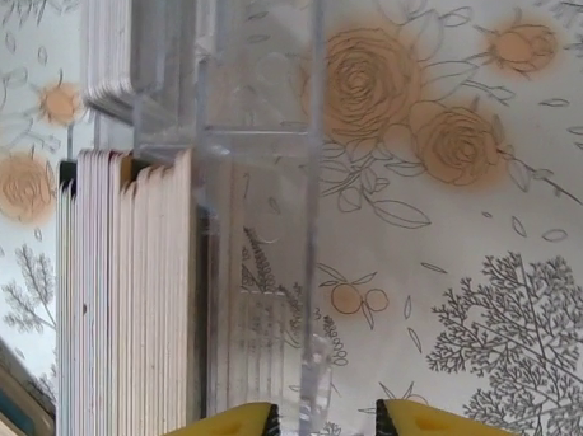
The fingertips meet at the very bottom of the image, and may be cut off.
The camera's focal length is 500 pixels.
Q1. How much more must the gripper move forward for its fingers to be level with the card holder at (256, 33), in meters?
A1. Around 0.128 meters

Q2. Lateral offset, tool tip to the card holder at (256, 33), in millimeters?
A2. 24 millimeters left

